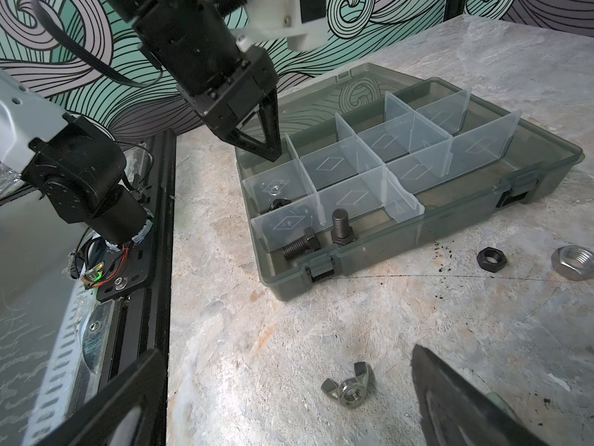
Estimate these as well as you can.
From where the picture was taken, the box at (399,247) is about 24.3 centimetres away.
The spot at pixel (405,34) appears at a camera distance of 62.1 centimetres.
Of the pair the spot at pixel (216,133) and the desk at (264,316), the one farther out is the desk at (264,316).
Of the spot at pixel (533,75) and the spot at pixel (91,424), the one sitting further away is the spot at pixel (533,75).
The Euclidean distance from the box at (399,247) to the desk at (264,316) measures 14.4 centimetres.
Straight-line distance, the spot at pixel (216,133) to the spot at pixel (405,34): 64.8 centimetres.
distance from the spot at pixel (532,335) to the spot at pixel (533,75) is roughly 38.8 centimetres
